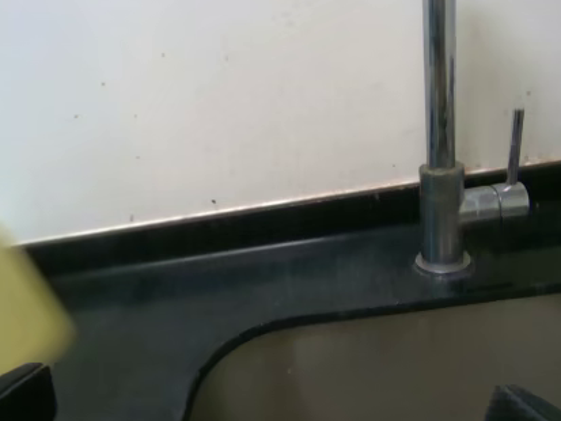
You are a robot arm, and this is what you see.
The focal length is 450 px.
(1) Should a centred tool travel away from or towards the right side of the frame to grab the chrome faucet located at (x=454, y=205)?
Solution: Towards.
(2) In a list sorted by increasing x-coordinate, would an object exactly at the image centre come before or after the thin lever located at (x=514, y=181)?
Solution: Before.
(3) Would pushing the thin lever located at (x=514, y=181) toward the gripper mean moving it leftward in the camera's view?
Solution: Yes.
